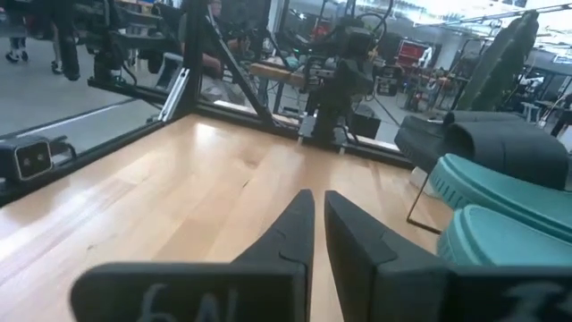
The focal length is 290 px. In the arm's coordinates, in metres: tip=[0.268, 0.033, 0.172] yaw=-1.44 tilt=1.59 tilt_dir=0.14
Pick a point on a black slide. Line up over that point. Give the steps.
Black slide: at (489, 137)
Where the gripper would land: below the image
Error right in the image ≈ 0.174 m
Error up in the image ≈ 0.160 m
Image right, in the arm's axes = (cos(yaw), sin(yaw)) = (cos(-1.44), sin(-1.44)) = (0.130, -0.991)
Image up, in the arm's axes = (-sin(yaw), cos(yaw)) = (0.991, 0.130)
Move = error right × image right + error up × image up = 0.174 × (0.130, -0.991) + 0.160 × (0.991, 0.130) = (0.181, -0.152) m
Goal = tip + move = (0.268, 0.033) + (0.181, -0.152) = (0.449, -0.119) m
Length of the move = √(0.181² + (-0.152)²) = 0.236 m
Lined up before moving (within 0.02 m)? 0.236 ≥ 0.02, so no
